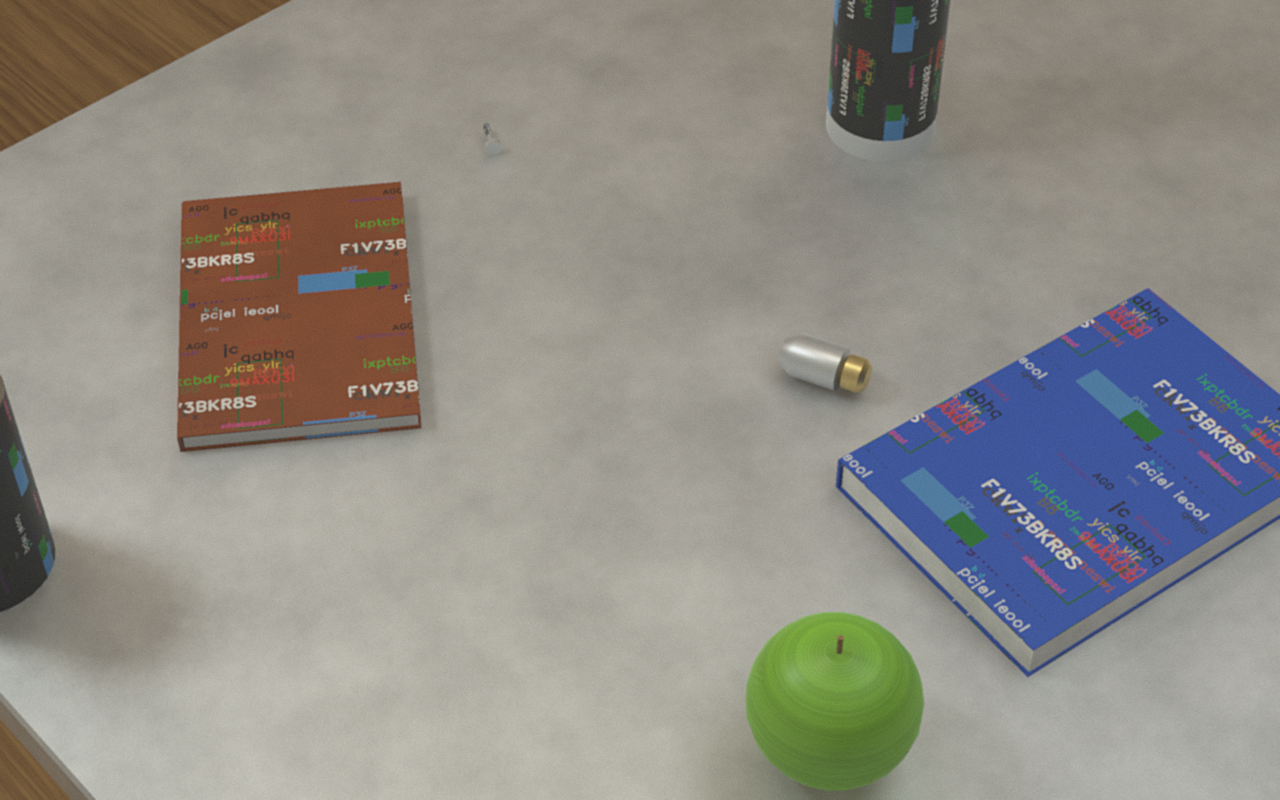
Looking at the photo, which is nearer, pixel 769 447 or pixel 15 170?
pixel 769 447

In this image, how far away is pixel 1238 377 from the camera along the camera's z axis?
1101 mm

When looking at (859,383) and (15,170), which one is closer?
(859,383)

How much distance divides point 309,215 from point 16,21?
1391 mm

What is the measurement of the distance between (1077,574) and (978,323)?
18.7 centimetres

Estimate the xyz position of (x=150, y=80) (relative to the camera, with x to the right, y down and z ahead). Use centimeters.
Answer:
(-28.8, -18.8, 129.9)

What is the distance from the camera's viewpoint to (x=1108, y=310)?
1134mm

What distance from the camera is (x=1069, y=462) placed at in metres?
1.063

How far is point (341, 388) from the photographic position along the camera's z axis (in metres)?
1.113

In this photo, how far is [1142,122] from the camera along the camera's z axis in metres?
1.267

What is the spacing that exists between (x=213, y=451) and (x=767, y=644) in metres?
0.317

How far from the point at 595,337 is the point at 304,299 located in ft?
0.506

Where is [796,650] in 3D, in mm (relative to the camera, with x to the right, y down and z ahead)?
(66, 106, 931)

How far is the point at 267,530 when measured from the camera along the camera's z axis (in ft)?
3.494

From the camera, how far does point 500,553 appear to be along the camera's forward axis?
1.054 meters

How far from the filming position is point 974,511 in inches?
41.05
